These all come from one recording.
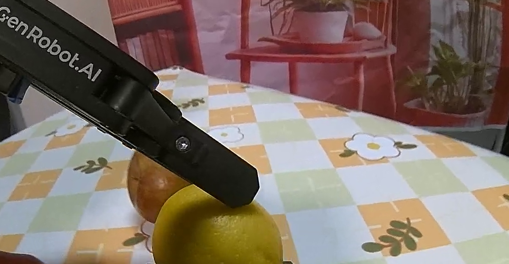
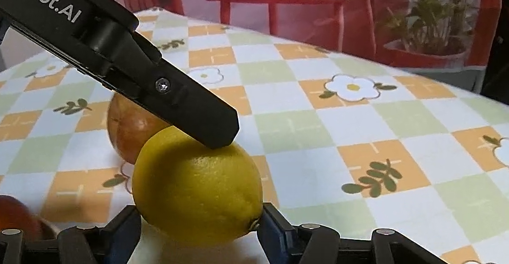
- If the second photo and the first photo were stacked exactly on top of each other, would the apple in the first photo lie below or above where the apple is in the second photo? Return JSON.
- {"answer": "below"}
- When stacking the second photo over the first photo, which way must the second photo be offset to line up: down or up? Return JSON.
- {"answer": "down"}
